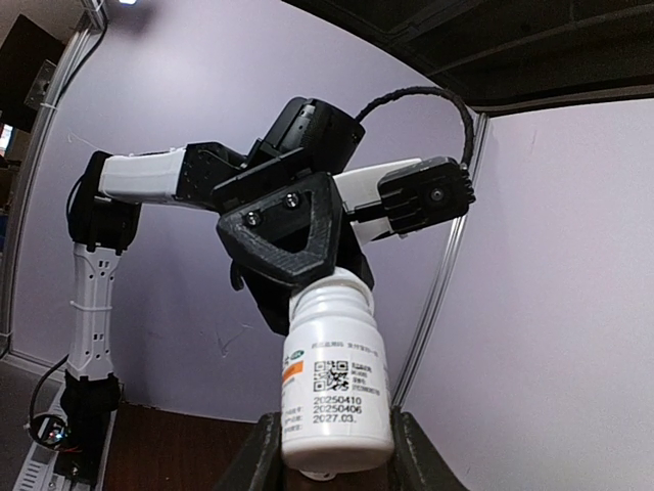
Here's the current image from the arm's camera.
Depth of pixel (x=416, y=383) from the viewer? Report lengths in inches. 35.3
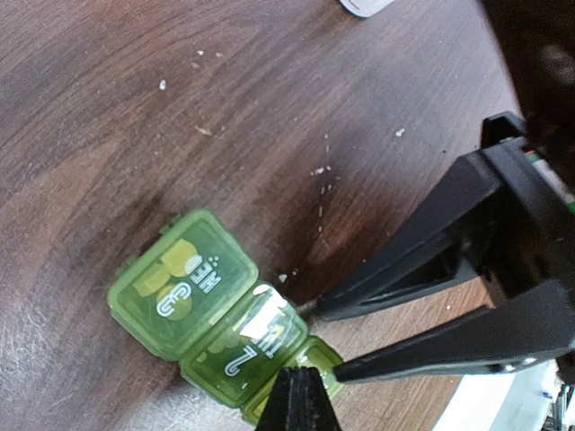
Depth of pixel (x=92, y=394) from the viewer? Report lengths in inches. 3.3
